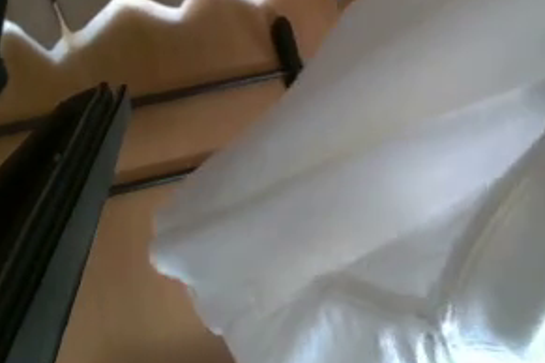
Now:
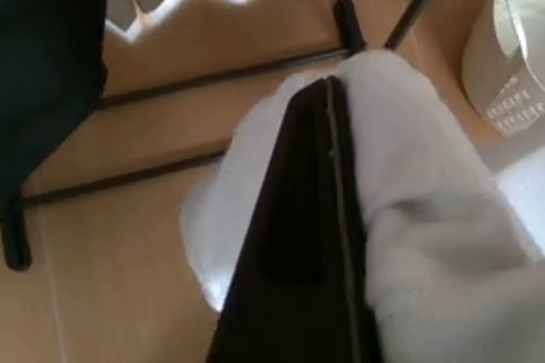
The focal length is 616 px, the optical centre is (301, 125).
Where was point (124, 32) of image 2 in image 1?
[47, 51]
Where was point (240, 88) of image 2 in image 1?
[177, 110]
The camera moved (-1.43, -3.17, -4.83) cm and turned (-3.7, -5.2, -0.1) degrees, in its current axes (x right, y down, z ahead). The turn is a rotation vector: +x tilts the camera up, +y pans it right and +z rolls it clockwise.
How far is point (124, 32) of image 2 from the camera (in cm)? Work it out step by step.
Same point in image 1: (47, 51)
Lens distortion: small
With the camera's turn undone = (47, 51) rotated by (3.7, 5.2, 0.1) degrees = (108, 13)
Disparity in y = 13 - 32 = -19 px
Pixels from centre = 13 - 125 = -112 px
Depth = (focal length * move down - pixels from centre * move ahead) / disparity = (616 * (-3.17) - (-112) * (-4.83)) / (-19) = (-1952.72 - 540.96) / (-19) = -2493.68 / (-19) = 131.2 cm
